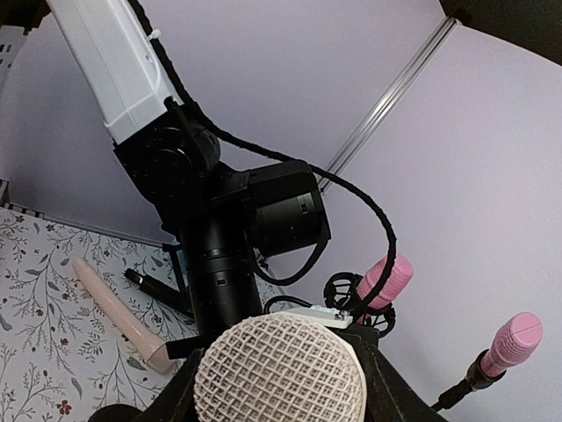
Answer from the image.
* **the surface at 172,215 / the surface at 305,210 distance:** 9.7 centimeters
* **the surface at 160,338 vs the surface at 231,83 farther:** the surface at 231,83
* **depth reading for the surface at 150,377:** 36.6 centimeters
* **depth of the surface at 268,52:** 54.5 centimeters
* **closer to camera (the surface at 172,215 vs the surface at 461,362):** the surface at 172,215
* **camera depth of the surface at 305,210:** 22.2 centimeters
